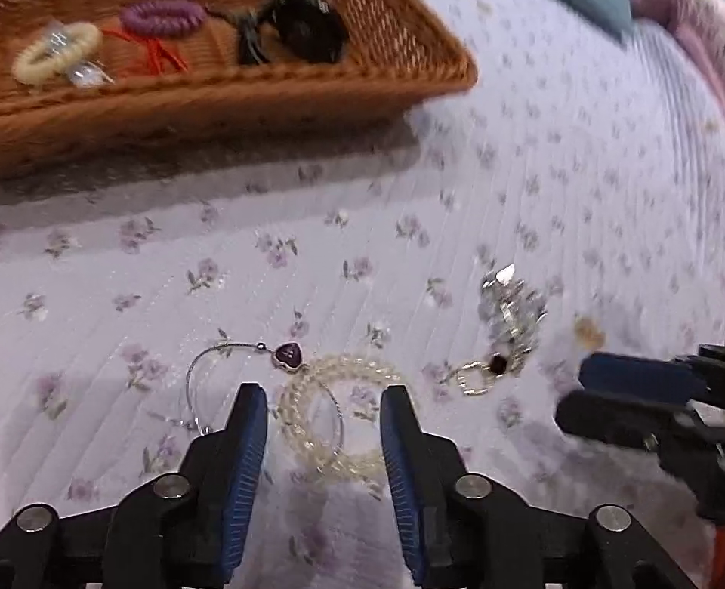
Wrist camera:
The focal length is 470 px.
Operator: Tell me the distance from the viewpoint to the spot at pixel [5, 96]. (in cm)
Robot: About 18.1 centimetres
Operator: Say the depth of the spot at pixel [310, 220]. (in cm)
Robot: About 21.7 centimetres
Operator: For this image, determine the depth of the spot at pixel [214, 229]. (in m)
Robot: About 0.197 metres
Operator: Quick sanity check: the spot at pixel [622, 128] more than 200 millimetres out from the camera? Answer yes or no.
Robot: Yes
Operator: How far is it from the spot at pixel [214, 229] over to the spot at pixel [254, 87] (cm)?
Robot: About 6.5 centimetres
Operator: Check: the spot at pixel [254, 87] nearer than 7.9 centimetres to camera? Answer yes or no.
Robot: No
